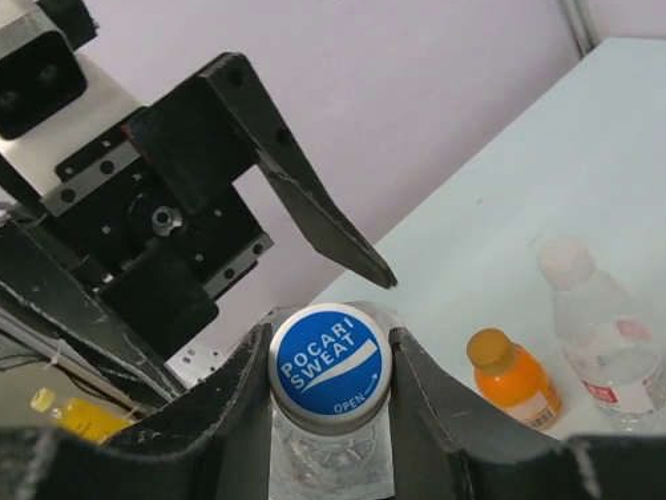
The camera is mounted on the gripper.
How far does the camera sit from pixel <113, 162> in meters? Number only.
=> 0.242
Find the distance between pixel <311, 346> and pixel <230, 107>. Report lengths in meters. Number only.
=> 0.151
how far away is pixel <621, 255> from pixel <113, 162>
Report lengths in meters. Number only.
=> 0.550
What's the length of the vector from pixel <424, 214> to pixel <331, 45> in meters? Number only.
=> 0.299
Depth estimate for pixel <72, 149>, please. Report lengths in meters. Number only.
=> 0.236
Estimate how far from the lens pixel <230, 107> is. Report lengths in meters. Number only.
=> 0.239
